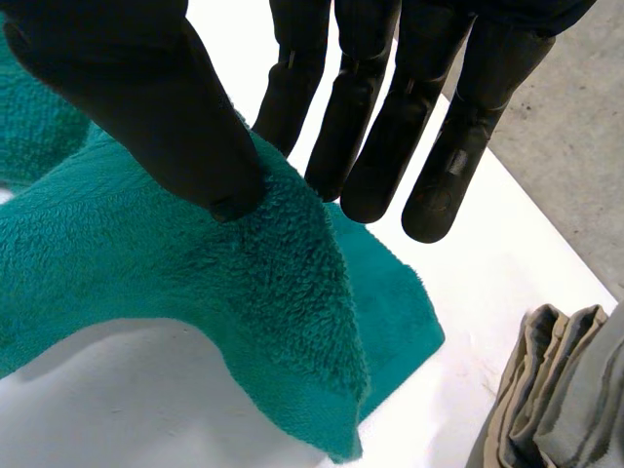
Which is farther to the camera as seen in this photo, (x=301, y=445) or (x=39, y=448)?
(x=301, y=445)

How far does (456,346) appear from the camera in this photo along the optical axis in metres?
0.30

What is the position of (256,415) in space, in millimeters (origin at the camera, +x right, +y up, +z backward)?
(-26, -93, -191)

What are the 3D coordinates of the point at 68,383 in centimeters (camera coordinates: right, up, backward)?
(-10.0, -6.3, -15.8)

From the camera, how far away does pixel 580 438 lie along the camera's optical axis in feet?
0.71

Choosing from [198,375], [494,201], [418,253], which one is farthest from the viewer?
[494,201]

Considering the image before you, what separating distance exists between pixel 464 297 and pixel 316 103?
0.23 meters

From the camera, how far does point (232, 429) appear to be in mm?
182

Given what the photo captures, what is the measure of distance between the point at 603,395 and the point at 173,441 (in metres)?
0.26

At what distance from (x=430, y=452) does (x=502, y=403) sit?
81 millimetres

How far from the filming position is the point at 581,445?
21.4cm

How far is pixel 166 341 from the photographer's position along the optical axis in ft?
0.61

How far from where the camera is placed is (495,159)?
0.60m

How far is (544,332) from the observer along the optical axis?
345mm

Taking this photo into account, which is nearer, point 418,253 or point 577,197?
point 418,253

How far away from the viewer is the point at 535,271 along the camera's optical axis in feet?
1.48

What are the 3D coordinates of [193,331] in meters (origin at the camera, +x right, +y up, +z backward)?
(-0.059, -0.052, -0.197)

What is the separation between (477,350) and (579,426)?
93 millimetres

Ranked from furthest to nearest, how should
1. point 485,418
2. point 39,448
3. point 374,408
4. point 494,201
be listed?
1. point 494,201
2. point 485,418
3. point 374,408
4. point 39,448

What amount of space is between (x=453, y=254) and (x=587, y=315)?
11.6cm

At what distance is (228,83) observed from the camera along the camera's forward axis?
1.071ft

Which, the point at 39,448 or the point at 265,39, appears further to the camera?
the point at 265,39

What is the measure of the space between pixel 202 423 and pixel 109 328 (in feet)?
0.20
